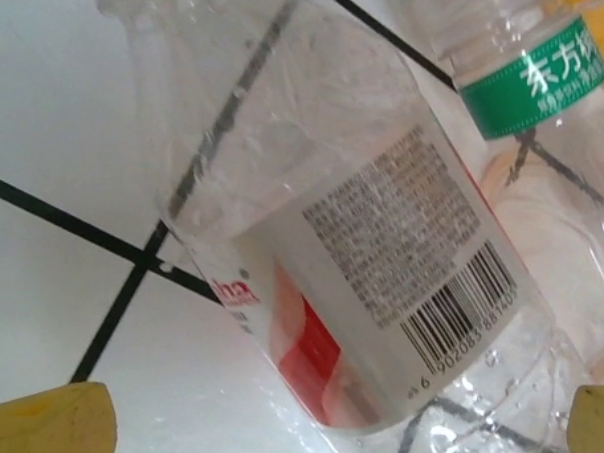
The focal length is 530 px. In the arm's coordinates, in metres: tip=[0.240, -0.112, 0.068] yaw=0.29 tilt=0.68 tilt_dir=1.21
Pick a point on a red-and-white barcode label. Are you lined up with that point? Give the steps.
Red-and-white barcode label: at (350, 257)
Spot straight below the gripper: (312, 392)
Offset right in the image ≈ 0.002 m
Offset up in the image ≈ 0.028 m
Image right, in the arm's axes = (cos(yaw), sin(yaw)) = (cos(0.29), sin(0.29)) = (0.958, 0.286)
Image up, in the arm's axes = (-sin(yaw), cos(yaw)) = (-0.286, 0.958)
Move = offset right × image right + offset up × image up = 0.002 × (0.958, 0.286) + 0.028 × (-0.286, 0.958) = (-0.006, 0.027) m
New position = tip + move = (0.240, -0.112) + (-0.006, 0.027) = (0.234, -0.085) m
Distance to move = √((-0.006)² + 0.027²) = 0.028 m
Lined up (within 0.02 m)? 0.028 ≥ 0.02, so no
